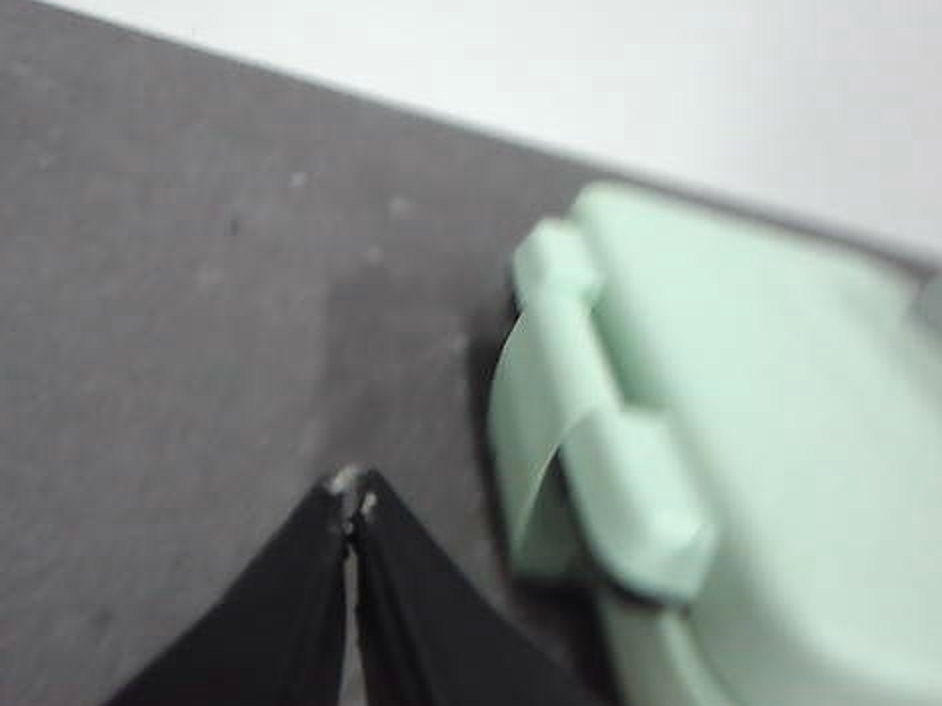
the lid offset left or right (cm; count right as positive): 14
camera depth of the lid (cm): 28
